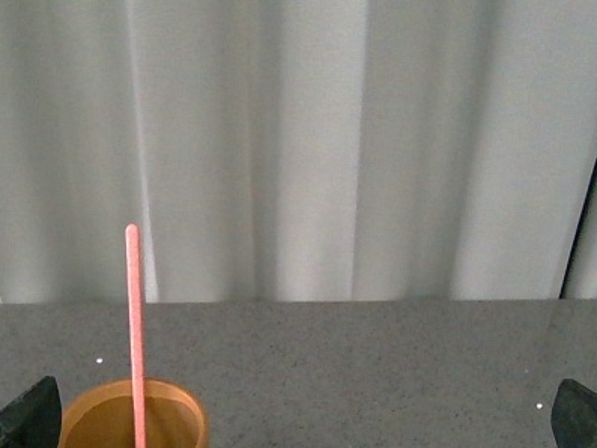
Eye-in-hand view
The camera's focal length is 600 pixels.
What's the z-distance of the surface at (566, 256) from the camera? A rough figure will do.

65 cm

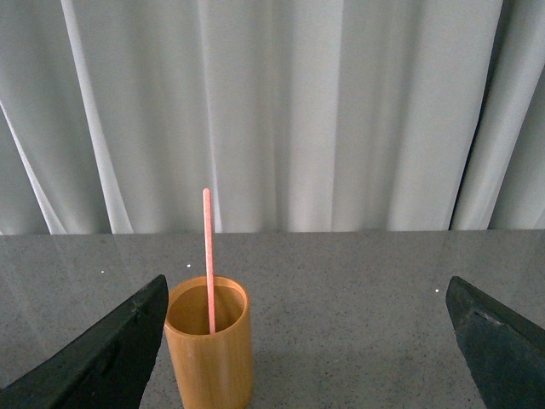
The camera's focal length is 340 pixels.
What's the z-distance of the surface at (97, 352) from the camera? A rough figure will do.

7 cm

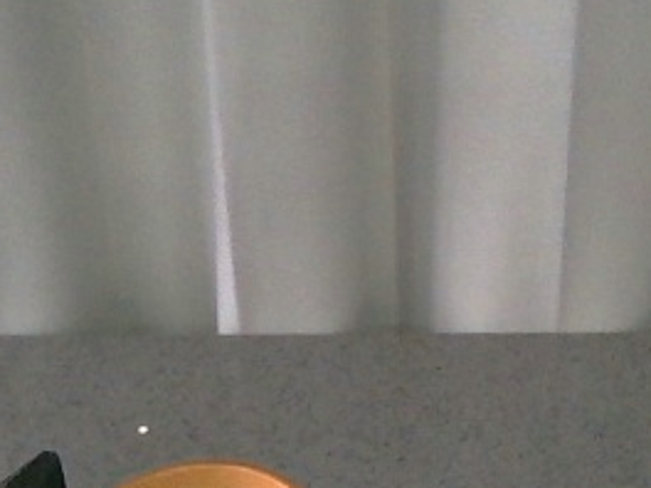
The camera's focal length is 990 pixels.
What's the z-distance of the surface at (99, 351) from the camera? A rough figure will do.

63 cm

